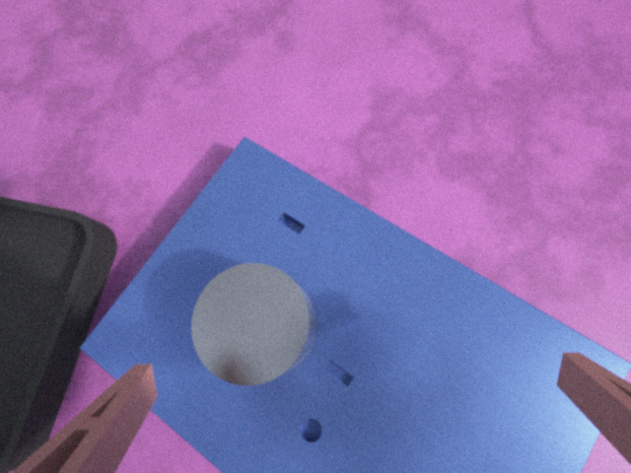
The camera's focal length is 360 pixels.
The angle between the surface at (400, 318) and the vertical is 90°.
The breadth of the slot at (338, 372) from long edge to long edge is 4 mm.
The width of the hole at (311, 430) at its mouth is 8 mm.
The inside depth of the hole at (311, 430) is 5 mm.
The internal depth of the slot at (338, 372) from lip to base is 3 mm.
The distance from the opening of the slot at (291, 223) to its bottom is 8 mm.
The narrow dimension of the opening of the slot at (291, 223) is 5 mm.
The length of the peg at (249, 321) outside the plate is 28 mm.
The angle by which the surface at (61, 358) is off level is 90°.
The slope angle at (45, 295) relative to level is 0°.
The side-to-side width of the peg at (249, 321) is 39 mm.
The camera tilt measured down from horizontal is 74°.
